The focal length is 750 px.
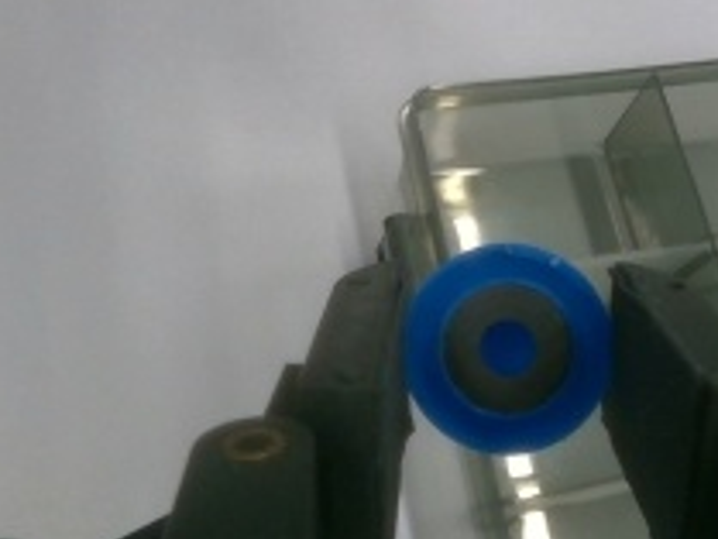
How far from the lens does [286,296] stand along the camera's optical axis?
200mm

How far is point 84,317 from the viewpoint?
0.20 metres

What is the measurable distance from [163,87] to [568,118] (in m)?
0.12

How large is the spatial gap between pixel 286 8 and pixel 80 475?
0.475 feet

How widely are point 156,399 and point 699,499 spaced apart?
147mm

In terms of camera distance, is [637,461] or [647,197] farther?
[647,197]

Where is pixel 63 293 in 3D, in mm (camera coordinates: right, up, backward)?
(-74, -6, -198)

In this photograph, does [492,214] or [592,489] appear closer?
[592,489]

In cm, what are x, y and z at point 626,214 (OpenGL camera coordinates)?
(7.8, 1.6, -21.0)

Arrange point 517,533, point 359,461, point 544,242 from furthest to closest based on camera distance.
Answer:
point 544,242 → point 517,533 → point 359,461

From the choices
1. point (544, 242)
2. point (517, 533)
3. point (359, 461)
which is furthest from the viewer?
point (544, 242)

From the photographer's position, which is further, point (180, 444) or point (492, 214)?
point (492, 214)

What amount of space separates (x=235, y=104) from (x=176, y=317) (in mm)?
65

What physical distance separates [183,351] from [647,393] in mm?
140

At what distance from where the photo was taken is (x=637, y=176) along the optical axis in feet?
0.65

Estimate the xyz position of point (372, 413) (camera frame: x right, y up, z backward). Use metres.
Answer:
(0.001, -0.013, -0.070)

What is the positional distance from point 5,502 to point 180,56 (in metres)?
0.13

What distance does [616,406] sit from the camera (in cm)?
8.4

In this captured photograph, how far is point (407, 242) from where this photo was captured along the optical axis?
0.17 m

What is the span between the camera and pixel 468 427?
0.285 ft

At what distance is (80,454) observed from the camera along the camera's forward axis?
7.24 inches

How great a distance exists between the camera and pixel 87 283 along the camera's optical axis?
0.20 meters

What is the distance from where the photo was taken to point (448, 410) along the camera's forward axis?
87 millimetres
